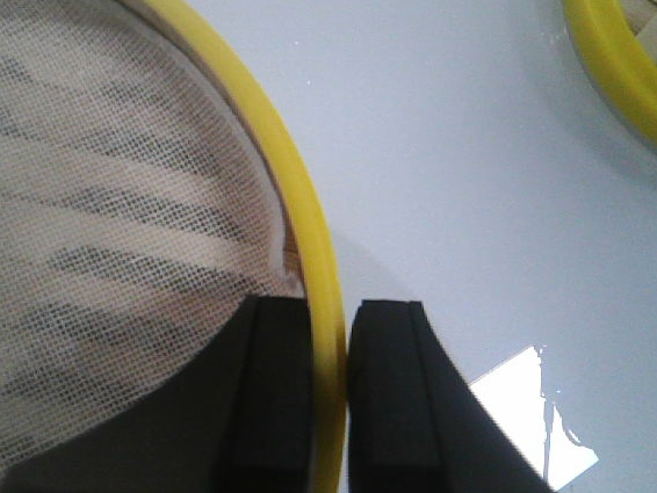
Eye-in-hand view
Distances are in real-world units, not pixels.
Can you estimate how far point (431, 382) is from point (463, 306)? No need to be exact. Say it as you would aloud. sixteen centimetres
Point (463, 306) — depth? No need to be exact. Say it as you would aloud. twenty-five centimetres
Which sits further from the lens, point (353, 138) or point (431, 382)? point (353, 138)
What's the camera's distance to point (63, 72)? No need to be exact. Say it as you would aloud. fifteen centimetres
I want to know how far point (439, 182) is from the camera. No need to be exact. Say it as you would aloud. twenty-five centimetres
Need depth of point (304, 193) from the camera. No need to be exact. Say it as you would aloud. ten centimetres
